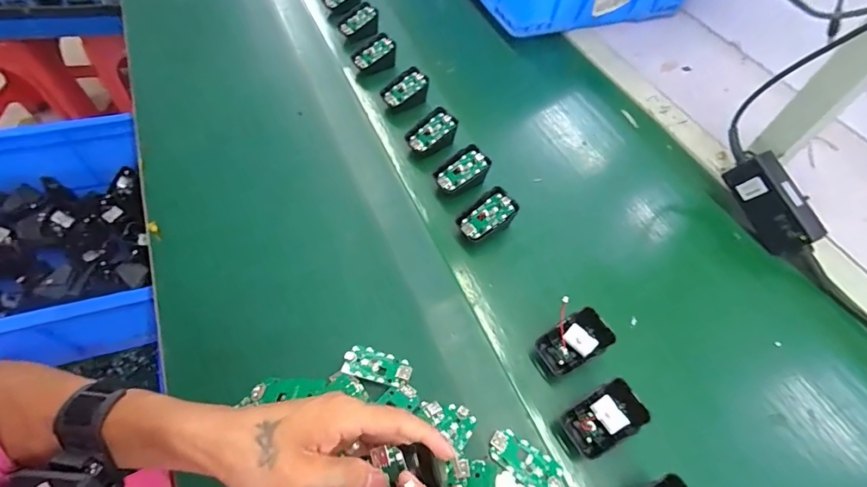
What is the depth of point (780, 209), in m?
0.482
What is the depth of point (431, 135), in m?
0.543
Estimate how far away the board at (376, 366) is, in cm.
39.6
